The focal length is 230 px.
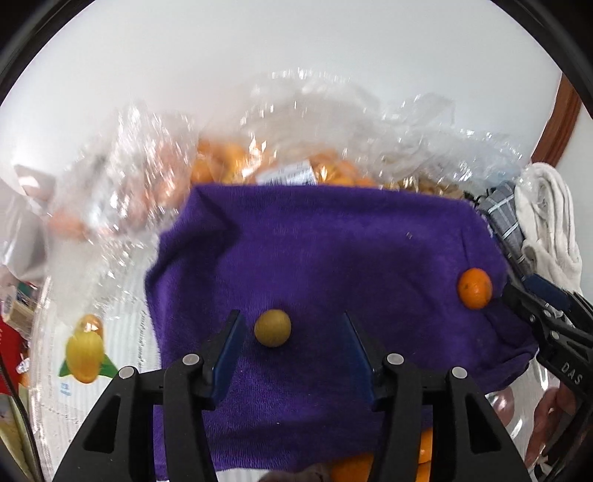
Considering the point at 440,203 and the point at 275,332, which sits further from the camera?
the point at 440,203

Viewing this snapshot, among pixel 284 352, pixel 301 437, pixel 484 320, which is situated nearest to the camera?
pixel 301 437

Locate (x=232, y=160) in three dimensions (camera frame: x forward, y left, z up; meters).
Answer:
(0.202, 0.058, 0.093)

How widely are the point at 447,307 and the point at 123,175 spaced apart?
1.081 feet

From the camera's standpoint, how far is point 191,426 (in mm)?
45

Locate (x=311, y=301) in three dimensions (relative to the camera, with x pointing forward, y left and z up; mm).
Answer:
(170, -14, -34)

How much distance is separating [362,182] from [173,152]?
0.195 m

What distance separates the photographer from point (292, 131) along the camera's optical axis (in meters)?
0.204

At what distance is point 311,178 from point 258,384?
186mm

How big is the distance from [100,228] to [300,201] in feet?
0.664

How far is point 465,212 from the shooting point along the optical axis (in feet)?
0.738

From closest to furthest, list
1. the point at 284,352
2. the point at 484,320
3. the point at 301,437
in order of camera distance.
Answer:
the point at 301,437
the point at 284,352
the point at 484,320

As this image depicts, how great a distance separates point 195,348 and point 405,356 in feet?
0.492

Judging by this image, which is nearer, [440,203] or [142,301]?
[142,301]

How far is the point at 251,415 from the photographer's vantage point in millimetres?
115

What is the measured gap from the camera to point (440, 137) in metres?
0.208

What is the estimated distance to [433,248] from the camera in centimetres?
21.8

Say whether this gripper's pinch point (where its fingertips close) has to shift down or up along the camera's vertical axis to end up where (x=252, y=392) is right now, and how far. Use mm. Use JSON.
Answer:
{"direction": "down", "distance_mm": 52}

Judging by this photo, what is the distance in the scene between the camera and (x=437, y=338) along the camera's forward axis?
0.158 metres

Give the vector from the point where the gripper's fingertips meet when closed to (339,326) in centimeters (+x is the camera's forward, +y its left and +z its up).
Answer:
(2.9, -3.4, -1.6)

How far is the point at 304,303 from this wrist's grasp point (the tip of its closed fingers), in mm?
39

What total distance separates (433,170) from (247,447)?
0.312 m

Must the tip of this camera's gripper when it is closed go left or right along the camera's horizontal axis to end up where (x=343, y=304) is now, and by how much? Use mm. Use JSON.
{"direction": "right", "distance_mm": 39}

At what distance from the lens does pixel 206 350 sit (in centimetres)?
8.1

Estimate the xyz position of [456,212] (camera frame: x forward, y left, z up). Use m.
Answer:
(0.228, -0.204, 0.056)

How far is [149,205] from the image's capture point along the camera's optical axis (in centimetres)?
17.3
